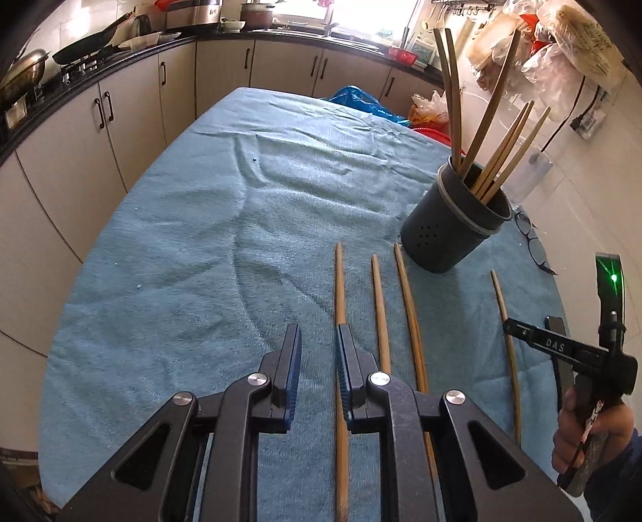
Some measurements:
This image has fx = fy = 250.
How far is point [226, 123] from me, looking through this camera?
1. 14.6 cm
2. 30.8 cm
2.
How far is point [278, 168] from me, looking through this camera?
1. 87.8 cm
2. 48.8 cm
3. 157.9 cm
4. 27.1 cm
4.
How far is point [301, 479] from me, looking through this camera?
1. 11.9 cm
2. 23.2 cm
1.
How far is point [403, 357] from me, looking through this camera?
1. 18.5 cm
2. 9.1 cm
1.
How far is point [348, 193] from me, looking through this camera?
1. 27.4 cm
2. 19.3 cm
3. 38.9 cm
1.
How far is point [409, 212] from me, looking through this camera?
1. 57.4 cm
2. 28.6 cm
2.
